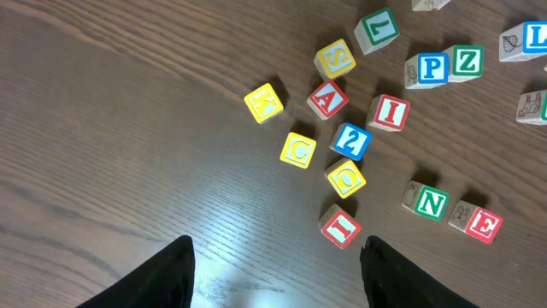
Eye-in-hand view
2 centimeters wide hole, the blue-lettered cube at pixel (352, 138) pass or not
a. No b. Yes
a. No

